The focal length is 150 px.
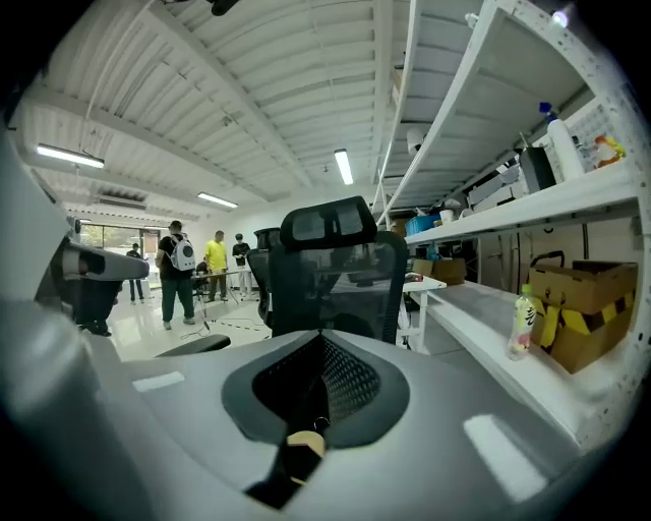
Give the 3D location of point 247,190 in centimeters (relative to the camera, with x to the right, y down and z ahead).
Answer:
(-169.3, -147.2, 306.0)

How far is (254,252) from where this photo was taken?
3.517 ft

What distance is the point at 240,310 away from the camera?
2373 millimetres

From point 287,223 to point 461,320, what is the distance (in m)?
0.771

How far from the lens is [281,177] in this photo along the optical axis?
305.0 centimetres

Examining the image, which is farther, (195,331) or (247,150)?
(247,150)

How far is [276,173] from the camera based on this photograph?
2851mm

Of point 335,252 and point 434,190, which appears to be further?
point 434,190

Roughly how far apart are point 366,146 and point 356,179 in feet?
3.844

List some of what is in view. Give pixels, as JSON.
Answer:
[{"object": "mesh backrest", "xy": [341, 267]}]

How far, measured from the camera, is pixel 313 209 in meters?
0.527

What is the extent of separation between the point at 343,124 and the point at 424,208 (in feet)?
5.084

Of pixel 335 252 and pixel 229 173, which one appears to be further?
pixel 229 173

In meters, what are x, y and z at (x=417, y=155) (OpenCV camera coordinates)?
(0.465, -0.504, 0.607)

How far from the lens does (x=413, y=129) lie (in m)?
0.771

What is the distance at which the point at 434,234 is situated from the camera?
576 mm

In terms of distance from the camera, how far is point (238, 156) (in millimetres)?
2099

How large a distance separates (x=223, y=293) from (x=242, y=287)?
483 millimetres
